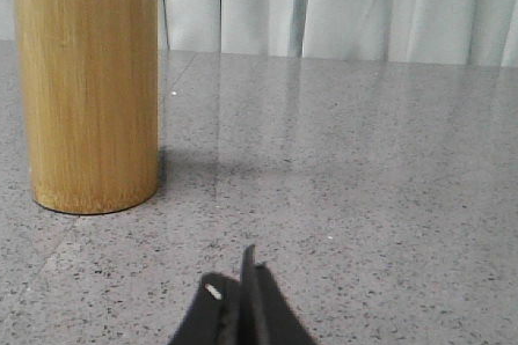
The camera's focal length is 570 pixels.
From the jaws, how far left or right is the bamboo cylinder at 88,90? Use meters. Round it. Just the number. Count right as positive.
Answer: -0.08
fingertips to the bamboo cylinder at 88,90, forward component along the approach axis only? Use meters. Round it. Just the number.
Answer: 0.21
